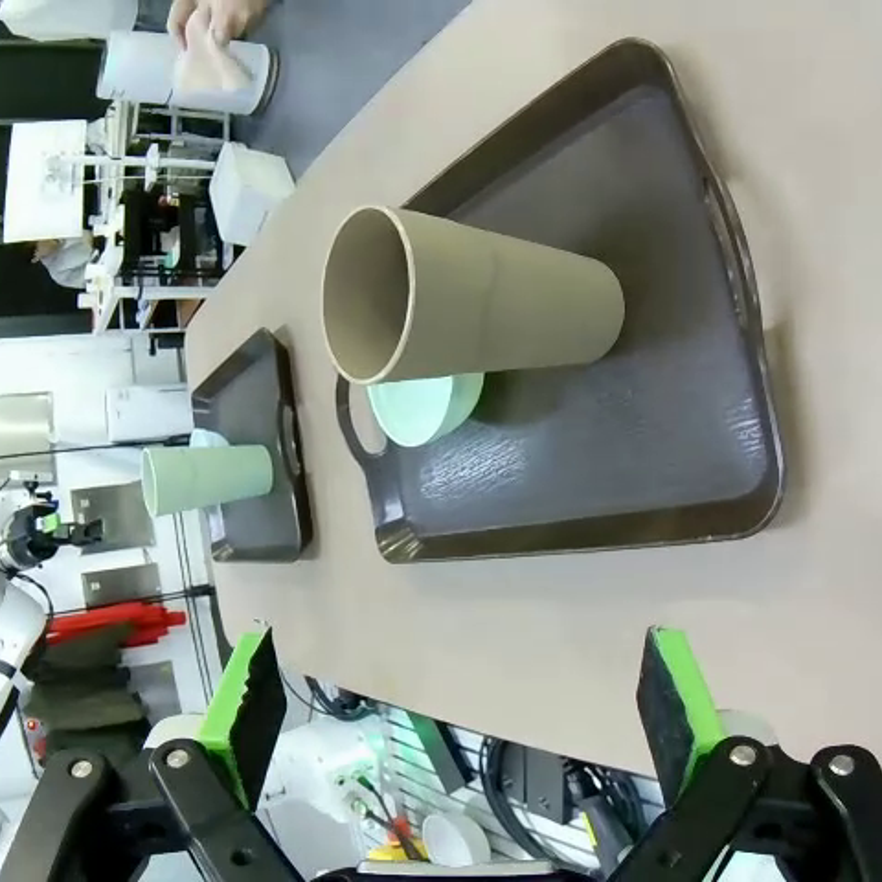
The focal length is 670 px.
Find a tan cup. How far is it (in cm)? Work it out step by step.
Position in the image: (471, 304)
Opposite edges: (473, 226), (473, 373)
Span in pixels = 373 - 226 = 147 px
Actual span ~ 7.1 cm
Distance from the camera = focal length * actual span / span in pixels = 670 * 7.1 / 147 = 32.4 cm
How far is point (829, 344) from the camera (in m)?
0.28
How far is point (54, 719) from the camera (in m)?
3.27
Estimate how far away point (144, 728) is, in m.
3.65
